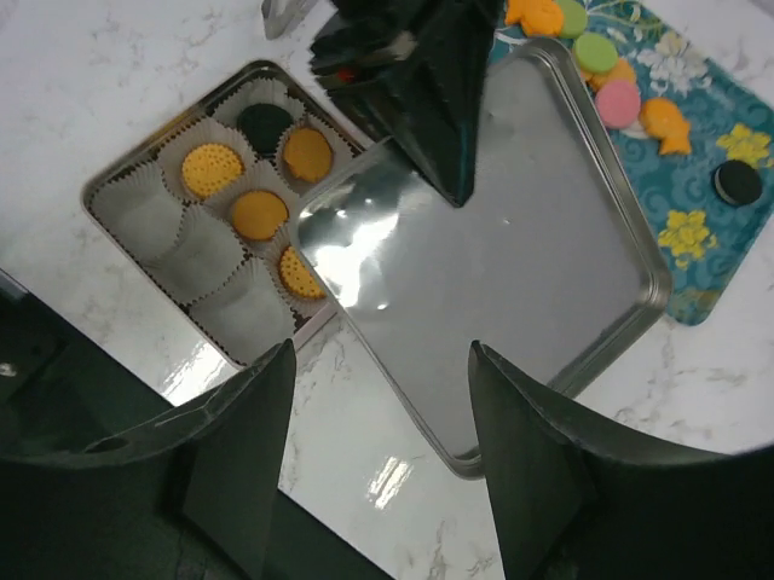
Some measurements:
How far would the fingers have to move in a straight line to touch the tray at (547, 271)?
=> ~0.16 m
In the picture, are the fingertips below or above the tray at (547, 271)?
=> below
